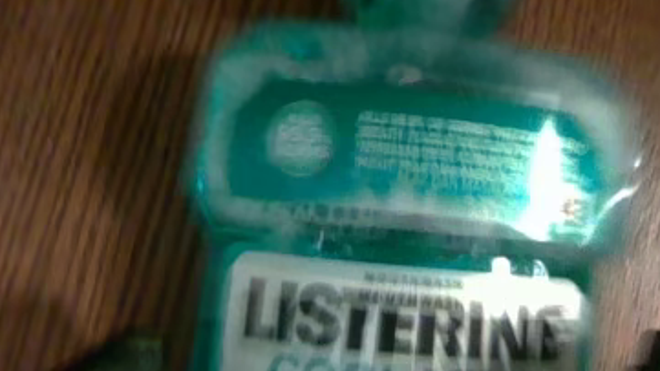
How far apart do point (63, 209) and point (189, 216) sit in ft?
0.089

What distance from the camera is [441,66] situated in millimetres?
90

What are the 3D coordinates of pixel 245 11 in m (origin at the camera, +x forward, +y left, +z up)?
(0.135, 0.019, 0.039)

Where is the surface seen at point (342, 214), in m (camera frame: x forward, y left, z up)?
(0.086, -0.002, -0.004)

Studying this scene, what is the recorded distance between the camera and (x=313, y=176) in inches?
3.42

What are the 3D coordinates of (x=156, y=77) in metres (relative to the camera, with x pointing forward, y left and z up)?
(0.135, 0.038, 0.024)

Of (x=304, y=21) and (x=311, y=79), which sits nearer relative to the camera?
(x=311, y=79)

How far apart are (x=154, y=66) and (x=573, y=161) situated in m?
0.092

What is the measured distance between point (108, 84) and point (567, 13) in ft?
0.349

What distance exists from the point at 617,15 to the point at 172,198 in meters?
0.111

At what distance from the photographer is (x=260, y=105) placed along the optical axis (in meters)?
0.089

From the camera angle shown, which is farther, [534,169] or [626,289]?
[626,289]

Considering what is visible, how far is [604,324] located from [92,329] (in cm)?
10.9

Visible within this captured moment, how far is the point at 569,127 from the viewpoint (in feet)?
0.290

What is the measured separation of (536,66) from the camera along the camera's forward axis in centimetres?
9.1

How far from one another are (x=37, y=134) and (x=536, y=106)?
4.18 inches

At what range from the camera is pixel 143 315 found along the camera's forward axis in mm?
131

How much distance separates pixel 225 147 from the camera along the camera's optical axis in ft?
0.293

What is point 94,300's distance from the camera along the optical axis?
13.3 cm

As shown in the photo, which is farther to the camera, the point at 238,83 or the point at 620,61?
the point at 620,61

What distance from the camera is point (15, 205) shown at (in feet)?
0.442
